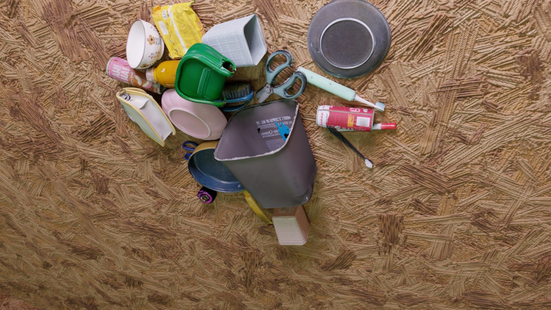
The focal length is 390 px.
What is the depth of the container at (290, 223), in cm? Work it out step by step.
Edge pixels: (290, 207), (290, 245)
Actual size: about 11.8 cm
Size in the image = 245 - 207 = 38 px
Depth = focal length * actual size / size in the image = 390 * 11.8 / 38 = 121.1 cm
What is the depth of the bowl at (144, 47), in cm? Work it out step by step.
Edge pixels: (141, 19), (141, 69)
Actual size: about 11.9 cm
Size in the image = 69 - 19 = 50 px
Depth = focal length * actual size / size in the image = 390 * 11.9 / 50 = 92.8 cm
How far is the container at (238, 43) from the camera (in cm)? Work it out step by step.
Edge pixels: (202, 41), (260, 25)
Actual size: about 13.5 cm
Size in the image = sqrt((260 - 202)^2 + (41 - 25)^2) = 60 px
Depth = focal length * actual size / size in the image = 390 * 13.5 / 60 = 87.8 cm
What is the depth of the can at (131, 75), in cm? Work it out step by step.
Edge pixels: (106, 66), (165, 87)
Actual size: about 16.3 cm
Size in the image = sqrt((165 - 106)^2 + (87 - 66)^2) = 63 px
Depth = focal length * actual size / size in the image = 390 * 16.3 / 63 = 100.9 cm
